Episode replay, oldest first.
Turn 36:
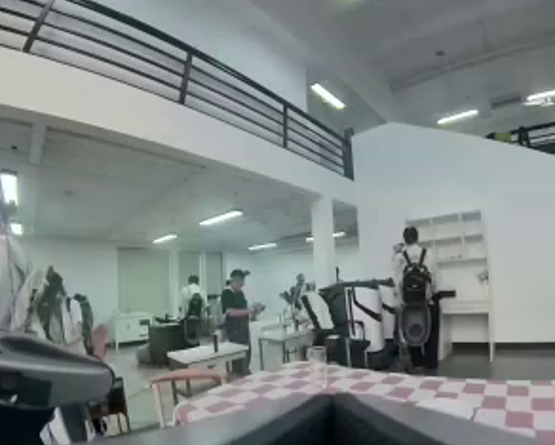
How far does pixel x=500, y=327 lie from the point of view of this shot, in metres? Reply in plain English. Pixel x=500, y=327 sits about 2.84 m away.
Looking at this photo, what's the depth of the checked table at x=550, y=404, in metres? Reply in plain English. Approximately 0.42 m.
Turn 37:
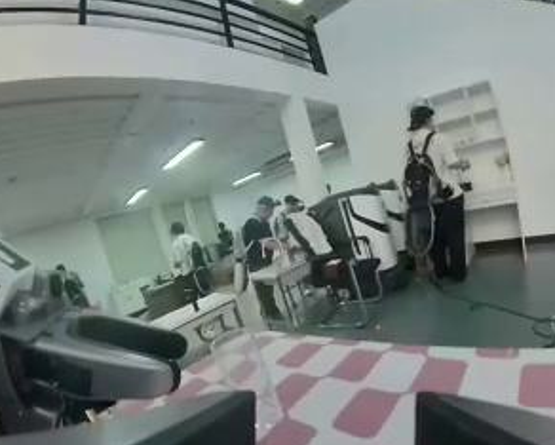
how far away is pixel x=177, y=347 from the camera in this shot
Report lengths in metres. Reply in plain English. Estimated at 0.24 m.
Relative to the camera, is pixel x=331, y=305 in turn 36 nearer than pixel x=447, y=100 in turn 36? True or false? true
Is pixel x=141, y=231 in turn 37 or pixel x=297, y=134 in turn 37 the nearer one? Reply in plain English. Pretty sure it's pixel x=297, y=134 in turn 37.
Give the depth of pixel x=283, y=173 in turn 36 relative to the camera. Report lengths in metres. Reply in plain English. Pixel x=283, y=173 in turn 36 sits about 3.66 m away.
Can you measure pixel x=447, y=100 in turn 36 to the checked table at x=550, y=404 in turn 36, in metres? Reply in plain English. Around 8.46 m, point to point.
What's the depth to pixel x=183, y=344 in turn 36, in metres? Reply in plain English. Around 4.87 m.
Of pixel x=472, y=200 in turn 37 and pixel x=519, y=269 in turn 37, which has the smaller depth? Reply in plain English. Pretty sure it's pixel x=519, y=269 in turn 37.
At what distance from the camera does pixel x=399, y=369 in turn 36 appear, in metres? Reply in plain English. I'd say 2.79 m.
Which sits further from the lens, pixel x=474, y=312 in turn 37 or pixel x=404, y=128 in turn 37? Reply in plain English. Farther: pixel x=404, y=128 in turn 37
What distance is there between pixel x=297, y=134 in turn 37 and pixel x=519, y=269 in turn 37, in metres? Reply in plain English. The distance is about 2.78 m.
